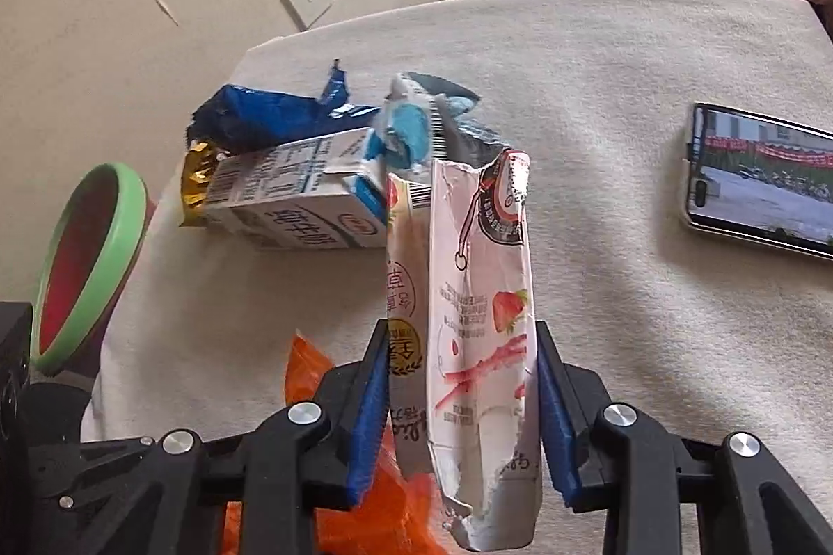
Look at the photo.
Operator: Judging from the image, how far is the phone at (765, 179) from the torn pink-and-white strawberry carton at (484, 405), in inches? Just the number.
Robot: 6.6
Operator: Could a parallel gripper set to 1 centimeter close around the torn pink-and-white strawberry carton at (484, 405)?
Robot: no
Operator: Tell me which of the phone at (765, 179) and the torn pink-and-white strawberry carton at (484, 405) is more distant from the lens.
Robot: phone
